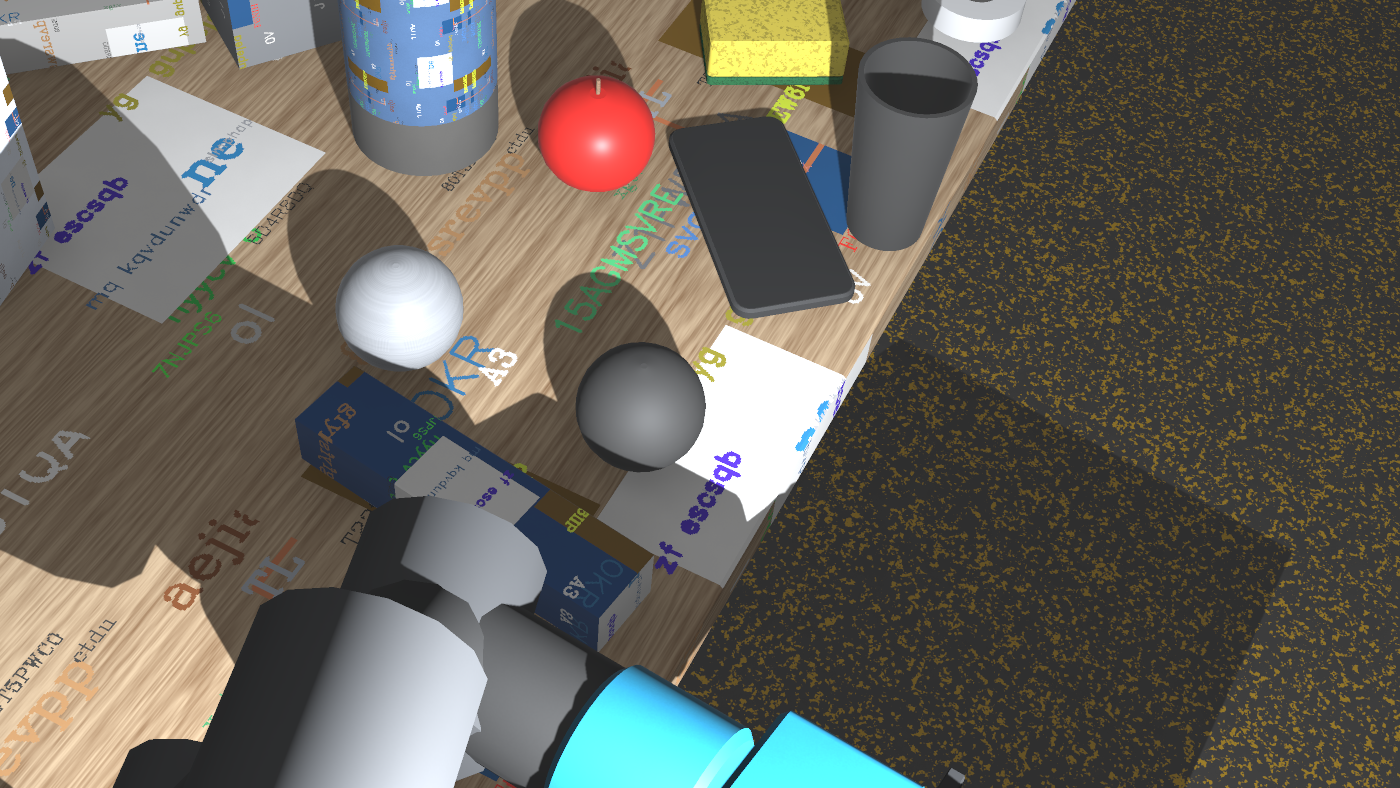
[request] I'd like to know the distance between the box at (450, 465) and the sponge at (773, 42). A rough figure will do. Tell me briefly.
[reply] Around 0.37 metres.
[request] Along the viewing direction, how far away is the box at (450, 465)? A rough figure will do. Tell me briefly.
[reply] The depth is 0.84 metres.
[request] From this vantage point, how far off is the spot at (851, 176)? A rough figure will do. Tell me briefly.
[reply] 0.98 metres or so.
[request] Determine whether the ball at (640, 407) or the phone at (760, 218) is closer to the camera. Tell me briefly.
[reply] Should be the ball.
